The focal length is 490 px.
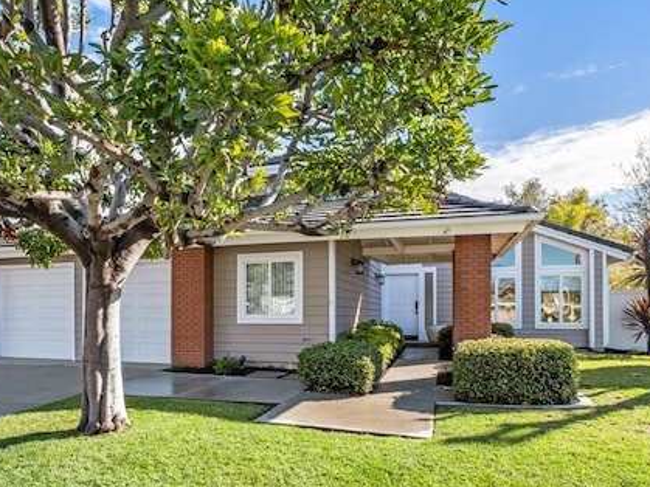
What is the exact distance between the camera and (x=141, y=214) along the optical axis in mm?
4977

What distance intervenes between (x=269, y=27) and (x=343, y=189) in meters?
2.80

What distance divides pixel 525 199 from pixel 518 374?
3364cm

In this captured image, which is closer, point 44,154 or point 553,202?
point 44,154

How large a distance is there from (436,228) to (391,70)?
19.8ft

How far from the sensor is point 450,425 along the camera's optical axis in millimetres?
5926

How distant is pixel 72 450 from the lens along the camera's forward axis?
4.89 m

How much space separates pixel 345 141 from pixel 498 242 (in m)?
6.91

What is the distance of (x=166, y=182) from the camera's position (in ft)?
12.9

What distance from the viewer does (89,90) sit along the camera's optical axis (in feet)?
10.3

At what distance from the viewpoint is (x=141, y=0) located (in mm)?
4000

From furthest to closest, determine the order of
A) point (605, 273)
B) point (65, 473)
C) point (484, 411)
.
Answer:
point (605, 273)
point (484, 411)
point (65, 473)

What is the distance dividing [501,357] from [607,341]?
10.7 m

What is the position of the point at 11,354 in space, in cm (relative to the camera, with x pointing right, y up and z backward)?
(-864, -306, -1290)

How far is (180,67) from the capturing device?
296 centimetres

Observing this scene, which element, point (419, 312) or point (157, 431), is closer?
point (157, 431)

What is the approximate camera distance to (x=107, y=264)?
5.63 m

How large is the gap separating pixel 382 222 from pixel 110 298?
5516 mm

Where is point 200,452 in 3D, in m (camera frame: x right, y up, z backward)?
(-1.28, -2.15, -4.91)

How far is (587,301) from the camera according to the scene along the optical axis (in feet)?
51.5

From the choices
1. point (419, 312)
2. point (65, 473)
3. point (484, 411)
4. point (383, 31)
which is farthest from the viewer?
point (419, 312)

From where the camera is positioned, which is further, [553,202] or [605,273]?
[553,202]

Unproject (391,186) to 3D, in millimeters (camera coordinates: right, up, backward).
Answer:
(701, 598, -5221)
